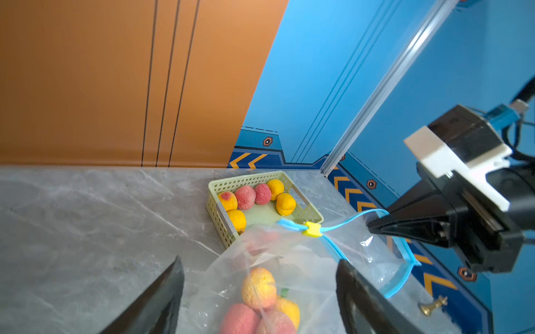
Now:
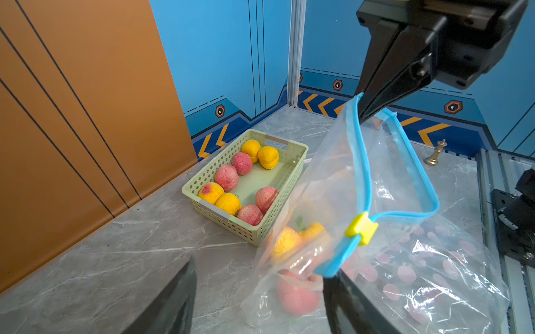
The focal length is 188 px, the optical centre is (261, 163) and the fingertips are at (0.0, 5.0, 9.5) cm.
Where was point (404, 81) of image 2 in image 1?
[425, 230]
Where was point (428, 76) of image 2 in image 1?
[446, 241]
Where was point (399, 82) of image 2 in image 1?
[420, 227]
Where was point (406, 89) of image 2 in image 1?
[424, 237]
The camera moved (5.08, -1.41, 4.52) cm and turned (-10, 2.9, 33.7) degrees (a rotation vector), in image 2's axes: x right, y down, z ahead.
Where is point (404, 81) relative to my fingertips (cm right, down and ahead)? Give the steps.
Same point in image 1: (425, 230)
Lens distortion: small, but non-square pixels can throw off triangulation
Depth: about 17.5 cm
Right of the camera: about 13.3 cm
Down from the camera: about -7.2 cm
From the fingertips = (right, down, depth) - fingertips = (13.3, -7.2, 17.5) - (0.0, 5.0, 9.5) = (13.3, -12.2, 8.0) cm
Between the fingers? no
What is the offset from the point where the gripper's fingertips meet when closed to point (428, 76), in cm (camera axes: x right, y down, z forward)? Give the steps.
Same point in image 1: (446, 241)
Lens distortion: small, but non-square pixels can throw off triangulation
Depth: about 16.6 cm
Right of the camera: about 14.8 cm
Down from the camera: about -7.2 cm
From the fingertips = (right, down, depth) - fingertips = (14.8, -7.2, 16.6) - (0.0, 5.0, 9.5) = (14.8, -12.2, 7.1) cm
Between the fingers? no
